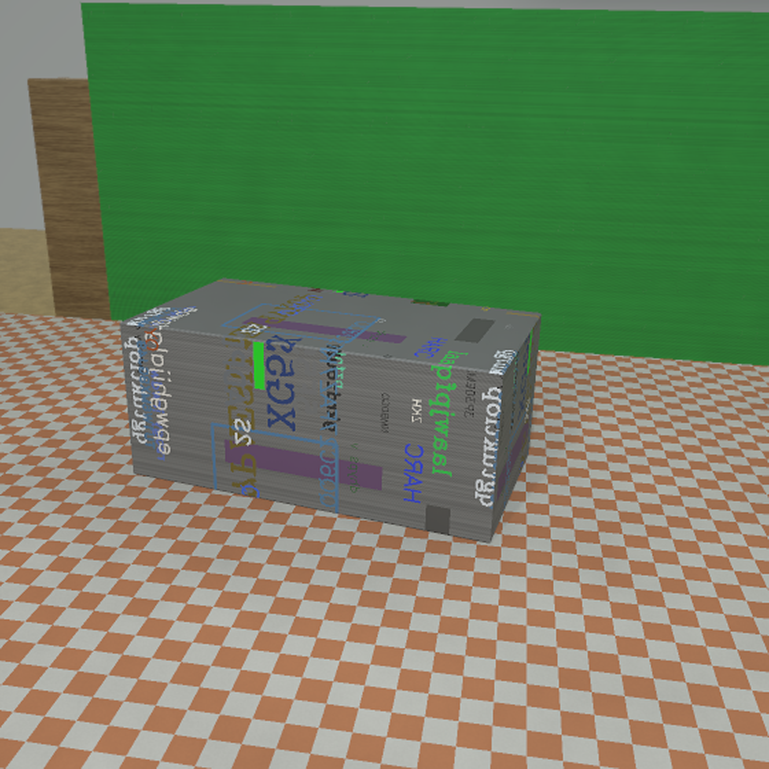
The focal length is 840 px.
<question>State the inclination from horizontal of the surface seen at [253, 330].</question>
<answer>0 deg</answer>
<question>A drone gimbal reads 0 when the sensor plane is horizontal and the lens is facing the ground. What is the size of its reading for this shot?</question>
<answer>69 deg</answer>
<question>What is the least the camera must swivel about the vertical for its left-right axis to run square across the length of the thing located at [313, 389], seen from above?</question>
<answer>71 deg</answer>
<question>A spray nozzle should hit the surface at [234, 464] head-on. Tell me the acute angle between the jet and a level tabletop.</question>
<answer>0 deg</answer>
